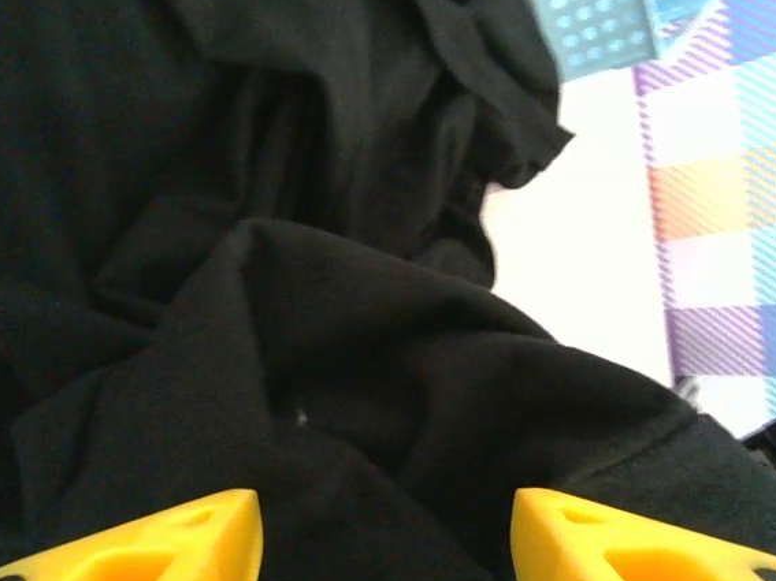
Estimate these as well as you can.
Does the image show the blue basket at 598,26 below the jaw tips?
no

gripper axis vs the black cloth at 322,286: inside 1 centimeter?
no

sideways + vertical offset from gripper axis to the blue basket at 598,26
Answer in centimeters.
16.1 centimeters right, 9.2 centimeters up

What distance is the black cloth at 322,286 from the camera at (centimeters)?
13.7 centimeters

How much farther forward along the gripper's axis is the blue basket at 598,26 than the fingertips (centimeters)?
38.1 centimeters

